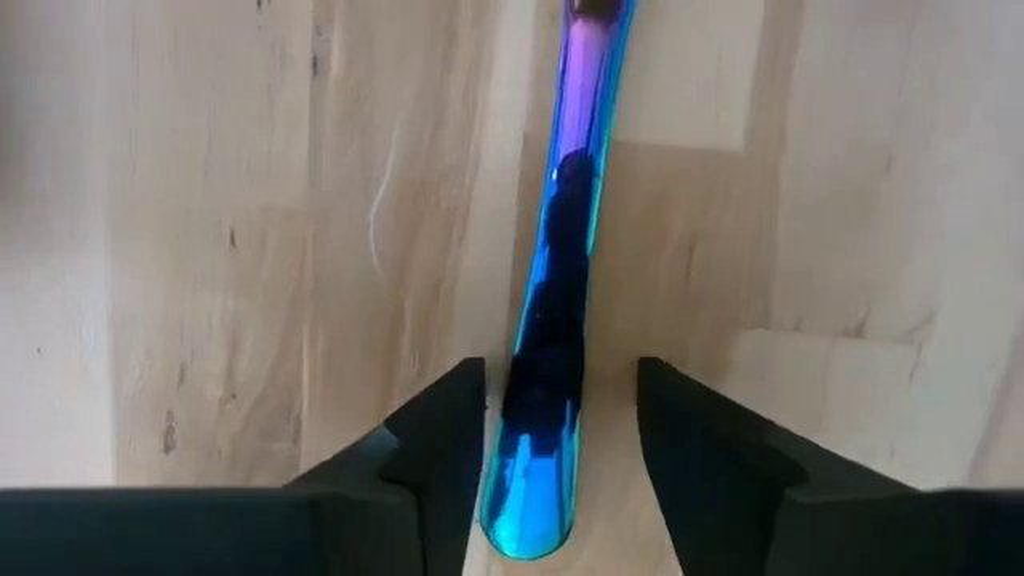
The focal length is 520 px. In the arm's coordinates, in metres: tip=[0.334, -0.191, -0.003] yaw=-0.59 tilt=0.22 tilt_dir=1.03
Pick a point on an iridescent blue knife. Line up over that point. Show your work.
Iridescent blue knife: pixel (528, 504)
Where the gripper would land: (564, 383)
Gap right in the picture ≈ -0.007 m
Gap up in the picture ≈ -0.025 m
Picture right, in the arm's axes = (cos(yaw), sin(yaw)) = (cos(-0.59), sin(-0.59)) = (0.831, -0.556)
Picture up, in the arm's axes = (-sin(yaw), cos(yaw)) = (0.556, 0.831)
Move = gap right × picture right + gap up × picture up = -0.007 × (0.831, -0.556) + (-0.025) × (0.556, 0.831) = (-0.020, -0.017) m
Goal = tip + move = (0.334, -0.191) + (-0.020, -0.017) = (0.314, -0.208) m
Distance to move = √((-0.020)² + (-0.017)²) = 0.026 m
Lined up already (within 0.02 m)? 0.026 ≥ 0.02, so no
